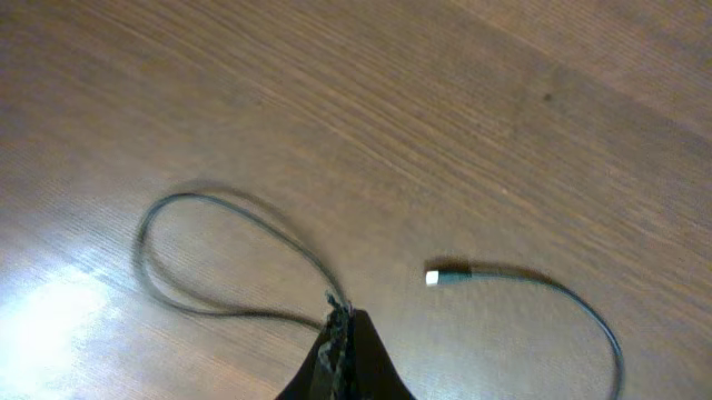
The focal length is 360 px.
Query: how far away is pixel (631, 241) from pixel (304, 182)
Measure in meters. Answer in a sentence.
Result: They're about 0.211 m apart.
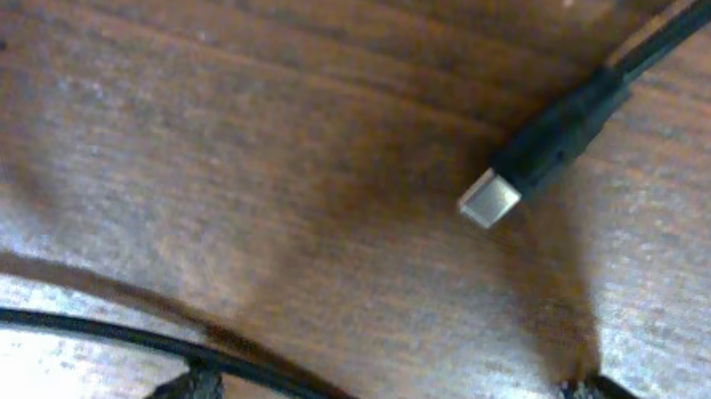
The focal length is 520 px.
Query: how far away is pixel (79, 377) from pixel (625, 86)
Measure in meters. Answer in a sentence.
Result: They're about 0.114 m apart.
